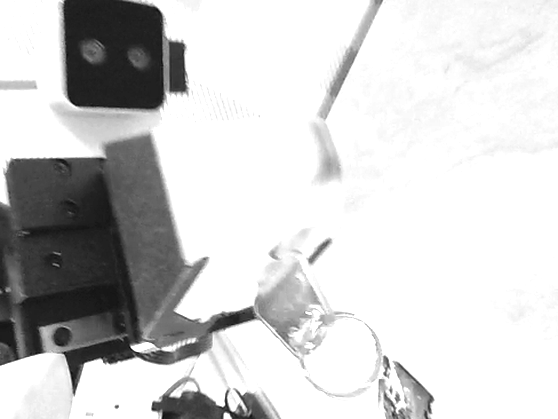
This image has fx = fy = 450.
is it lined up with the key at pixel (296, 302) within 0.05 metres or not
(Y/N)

Y

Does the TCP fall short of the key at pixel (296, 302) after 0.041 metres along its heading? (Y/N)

N

